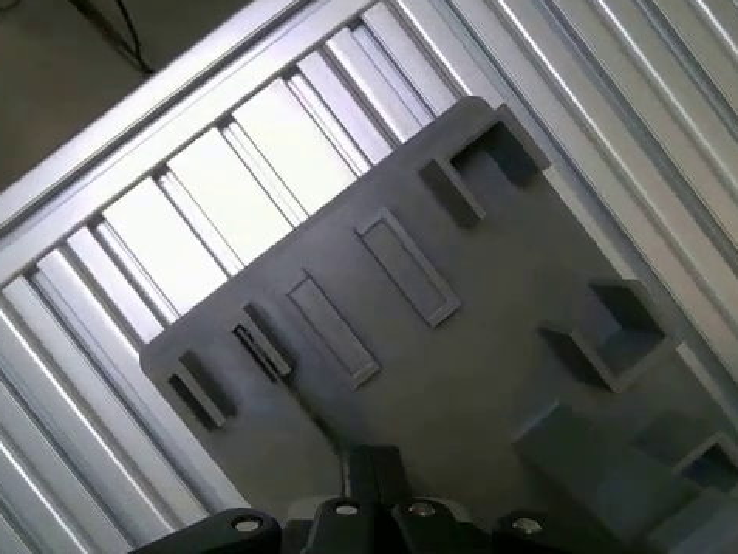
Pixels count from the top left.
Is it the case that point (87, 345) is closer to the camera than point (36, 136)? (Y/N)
Y
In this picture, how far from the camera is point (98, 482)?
Roughly 288 mm from the viewpoint.
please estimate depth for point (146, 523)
288 mm or so.
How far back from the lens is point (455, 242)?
About 292 mm.
